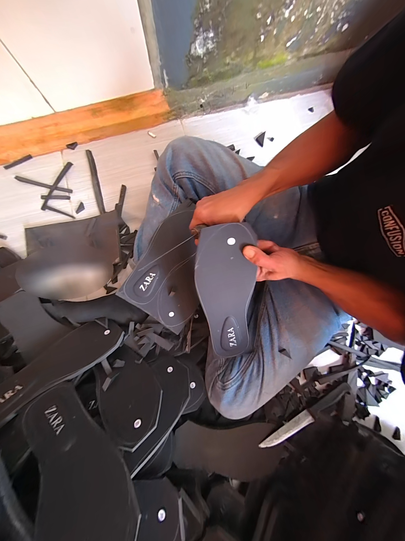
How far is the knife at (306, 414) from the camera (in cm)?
42.0
